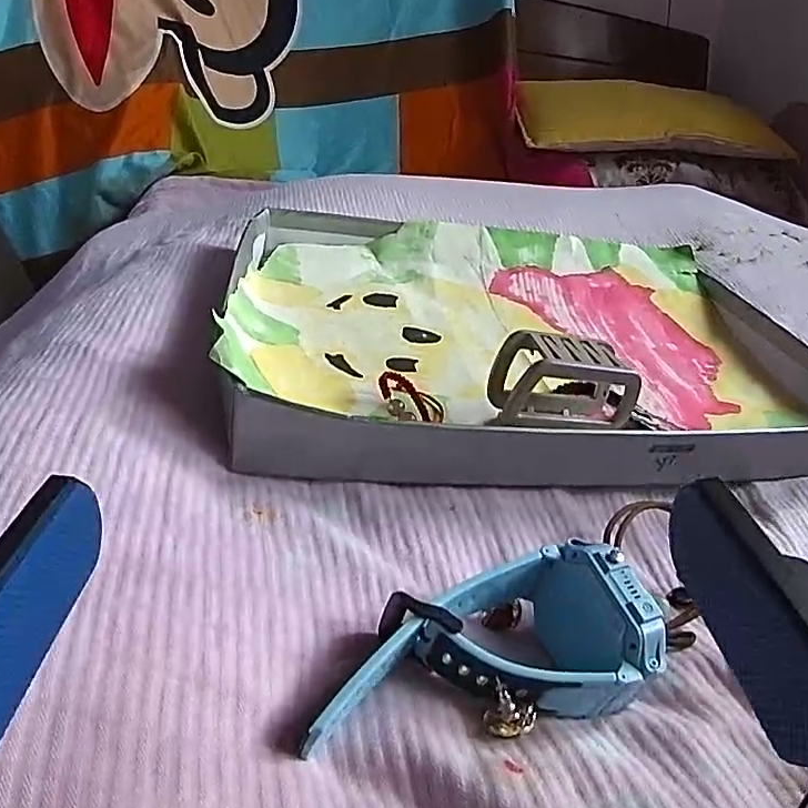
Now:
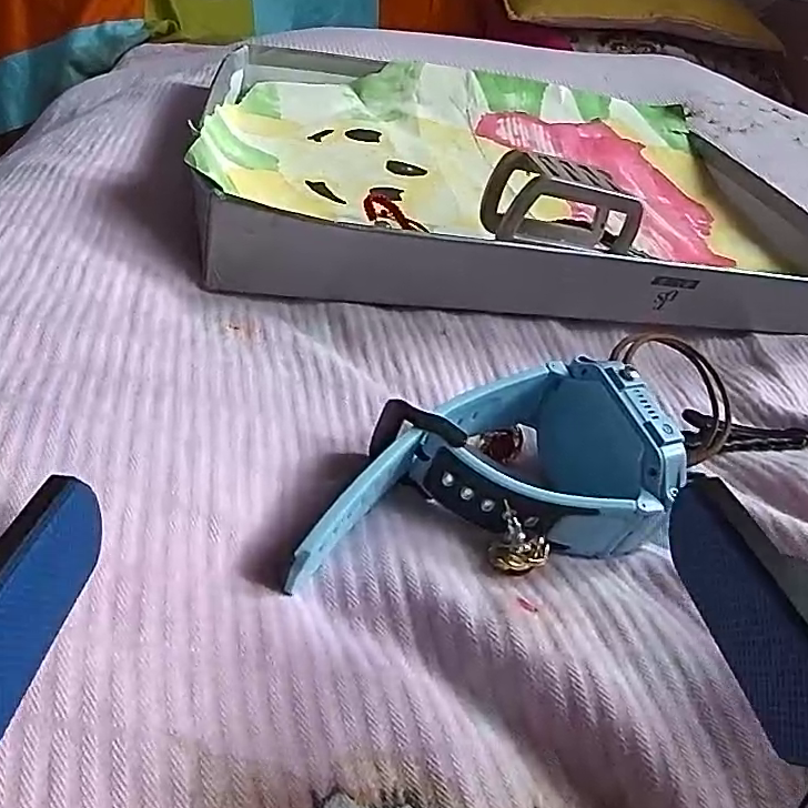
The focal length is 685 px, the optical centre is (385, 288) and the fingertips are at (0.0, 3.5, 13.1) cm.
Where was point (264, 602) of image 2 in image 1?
[283, 767]
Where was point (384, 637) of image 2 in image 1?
[386, 794]
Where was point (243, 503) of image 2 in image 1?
[266, 682]
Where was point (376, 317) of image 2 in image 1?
[390, 496]
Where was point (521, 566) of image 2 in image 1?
[509, 732]
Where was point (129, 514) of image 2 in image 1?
[167, 693]
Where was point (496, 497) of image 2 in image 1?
[489, 674]
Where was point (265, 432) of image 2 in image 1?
[285, 615]
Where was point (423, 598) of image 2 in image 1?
[421, 762]
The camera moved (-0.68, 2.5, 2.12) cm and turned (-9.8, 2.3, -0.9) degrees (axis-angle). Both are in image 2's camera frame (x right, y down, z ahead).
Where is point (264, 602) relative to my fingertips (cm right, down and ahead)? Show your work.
Match in image 1: (283, 767)
Lens distortion: too large to triangulate
Estimated depth ≈ 12.1 cm
Right of the camera ≈ -2.3 cm
Down from the camera ≈ 6.1 cm
From the fingertips = (right, down, depth) - fingertips = (-2.3, 6.1, 12.1) - (0.0, 3.5, 13.1) = (-2.3, 2.6, -1.0) cm
If I closed now, would that point be between the fingertips? no
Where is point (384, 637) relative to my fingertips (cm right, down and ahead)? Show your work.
Match in image 1: (386, 794)
Lens distortion: significant, but it mostly cancels in the depth
With the camera's turn undone = (386, 794) rotated by (9.8, -2.3, 0.9) degrees = (353, 632)
Shift in x = 353 - 384 = -31 px
Pixels from centre = 353 - 385 = -32 px
Depth = (focal length * move right - pixels from centre * move ahead) / shift = (685 * (-0.68) - (-32) * 2.12) / (-31) = (-465.8 - (-67.84)) / (-31) = -397.96 / (-31) = 12.8 cm
Right of the camera ≈ 0.0 cm
Down from the camera ≈ 7.2 cm
From the fingertips = (right, down, depth) - fingertips = (0.0, 7.2, 12.8) - (0.0, 3.5, 13.1) = (0.0, 3.7, -0.3) cm
If I closed now, would that point be between the fingertips? no
